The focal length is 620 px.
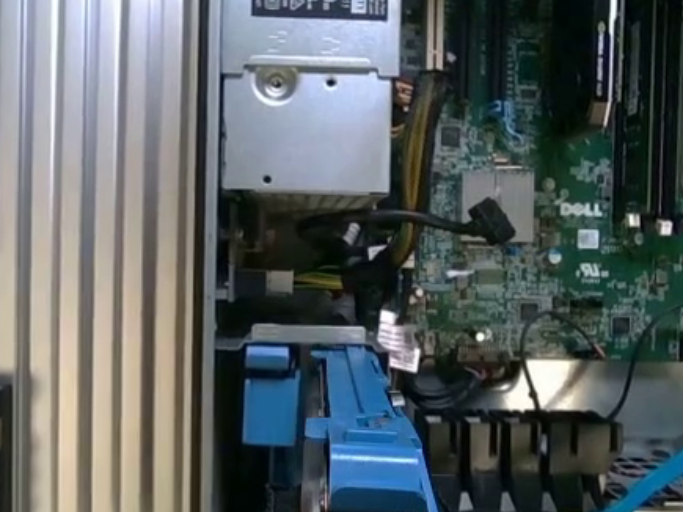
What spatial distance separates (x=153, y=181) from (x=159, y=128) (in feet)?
0.113

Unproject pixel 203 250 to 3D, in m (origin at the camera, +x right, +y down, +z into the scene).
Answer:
(-0.050, -0.002, 0.222)

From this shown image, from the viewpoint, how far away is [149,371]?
0.392m

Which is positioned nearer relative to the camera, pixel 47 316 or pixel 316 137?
pixel 316 137

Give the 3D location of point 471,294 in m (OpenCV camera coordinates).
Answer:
(0.080, 0.024, 0.386)

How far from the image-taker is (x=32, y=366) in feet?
1.264

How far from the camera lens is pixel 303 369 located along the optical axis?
24.6 centimetres

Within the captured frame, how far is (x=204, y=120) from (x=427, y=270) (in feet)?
0.654

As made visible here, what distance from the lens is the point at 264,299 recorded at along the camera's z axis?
0.291 m

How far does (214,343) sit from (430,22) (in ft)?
0.802

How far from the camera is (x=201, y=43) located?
0.226 metres

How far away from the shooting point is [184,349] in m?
0.394

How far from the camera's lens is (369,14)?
0.760 feet

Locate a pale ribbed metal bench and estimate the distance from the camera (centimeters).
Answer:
[88,126], 39.0 centimeters

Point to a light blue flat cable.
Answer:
(675, 471)

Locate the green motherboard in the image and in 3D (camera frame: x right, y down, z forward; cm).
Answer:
(556, 203), at (13.2, -3.2, 39.0)

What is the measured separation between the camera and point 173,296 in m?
0.394

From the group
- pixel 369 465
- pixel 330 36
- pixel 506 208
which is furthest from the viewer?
pixel 506 208

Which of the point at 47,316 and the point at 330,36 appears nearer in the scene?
the point at 330,36

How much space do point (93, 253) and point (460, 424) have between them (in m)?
0.249

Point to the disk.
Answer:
[358,457]
